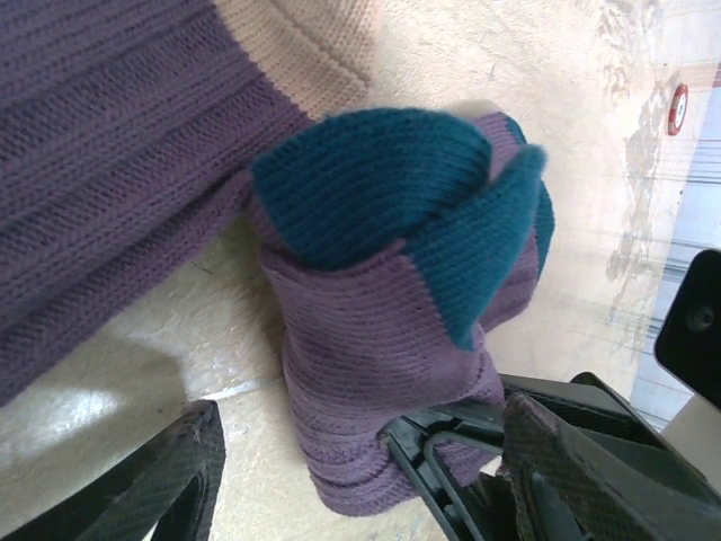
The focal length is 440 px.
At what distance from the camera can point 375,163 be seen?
7.4 cm

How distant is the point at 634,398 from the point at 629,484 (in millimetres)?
573

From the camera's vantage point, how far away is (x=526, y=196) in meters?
0.080

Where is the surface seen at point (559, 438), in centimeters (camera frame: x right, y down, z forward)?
(3.4, 2.8, 7.2)

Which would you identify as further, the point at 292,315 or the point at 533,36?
the point at 533,36

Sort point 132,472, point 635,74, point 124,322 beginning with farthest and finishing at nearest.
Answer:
1. point 635,74
2. point 124,322
3. point 132,472

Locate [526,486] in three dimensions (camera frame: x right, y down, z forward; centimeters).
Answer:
(3.3, 4.2, 8.3)

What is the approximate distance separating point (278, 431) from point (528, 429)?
70 mm

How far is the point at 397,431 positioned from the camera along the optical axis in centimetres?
11.2

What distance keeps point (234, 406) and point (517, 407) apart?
67 millimetres

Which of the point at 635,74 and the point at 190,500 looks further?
the point at 635,74

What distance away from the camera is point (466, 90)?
0.493 ft

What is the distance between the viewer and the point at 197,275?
9.6cm

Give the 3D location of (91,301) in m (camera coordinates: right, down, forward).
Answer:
(-0.043, 0.005, 0.070)

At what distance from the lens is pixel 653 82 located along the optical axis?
0.299m

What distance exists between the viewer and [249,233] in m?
0.103

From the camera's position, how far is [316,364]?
0.096 metres

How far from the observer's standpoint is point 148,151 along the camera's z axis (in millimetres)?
71

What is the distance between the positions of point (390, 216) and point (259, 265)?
4.3cm

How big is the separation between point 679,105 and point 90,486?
1.487 feet

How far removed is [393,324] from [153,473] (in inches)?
1.82

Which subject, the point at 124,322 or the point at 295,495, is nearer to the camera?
the point at 124,322

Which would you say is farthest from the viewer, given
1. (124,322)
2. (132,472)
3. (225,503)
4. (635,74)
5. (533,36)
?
(635,74)
